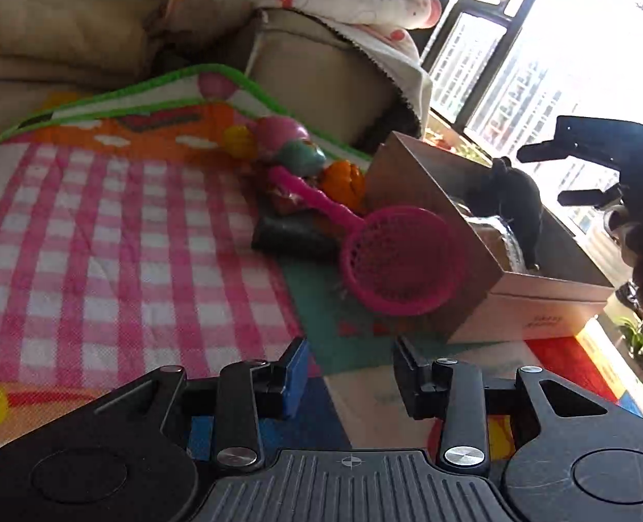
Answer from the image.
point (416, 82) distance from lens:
41.2 centimeters.
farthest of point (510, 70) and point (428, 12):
Point (510, 70).
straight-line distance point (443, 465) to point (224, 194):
26.1 centimeters.
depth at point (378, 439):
17.8 centimeters.
